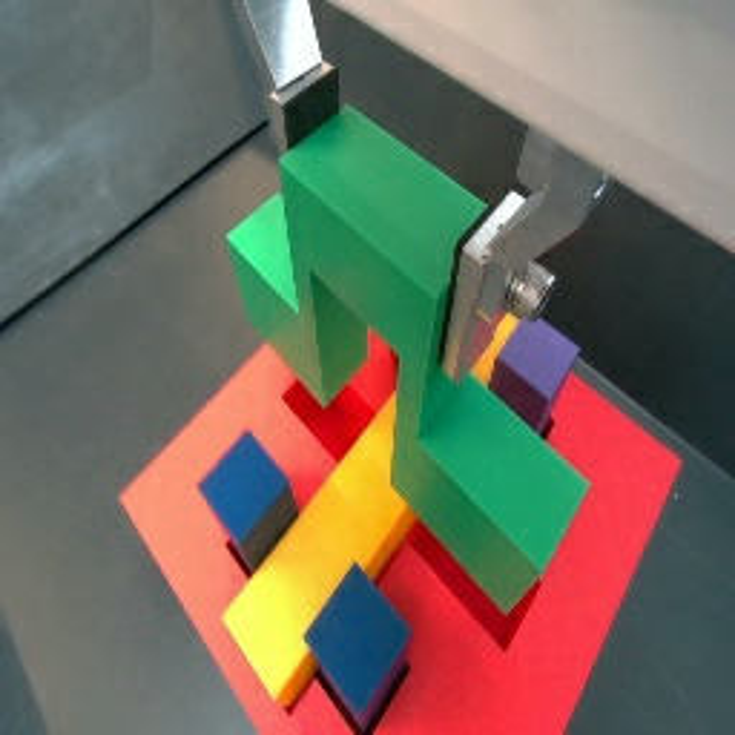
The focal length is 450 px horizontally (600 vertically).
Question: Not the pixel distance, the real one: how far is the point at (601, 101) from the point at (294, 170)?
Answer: Approximately 9.2 centimeters.

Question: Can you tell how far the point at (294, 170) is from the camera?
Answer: Approximately 13.6 centimeters.

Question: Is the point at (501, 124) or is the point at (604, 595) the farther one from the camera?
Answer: The point at (501, 124) is the farther one.

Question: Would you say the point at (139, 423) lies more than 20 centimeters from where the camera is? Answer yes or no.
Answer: yes

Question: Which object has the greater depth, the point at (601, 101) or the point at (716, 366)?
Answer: Looks like the point at (716, 366).

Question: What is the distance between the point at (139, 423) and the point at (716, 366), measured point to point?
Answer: I get 39.9 centimeters.

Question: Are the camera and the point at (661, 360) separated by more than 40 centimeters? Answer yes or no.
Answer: no

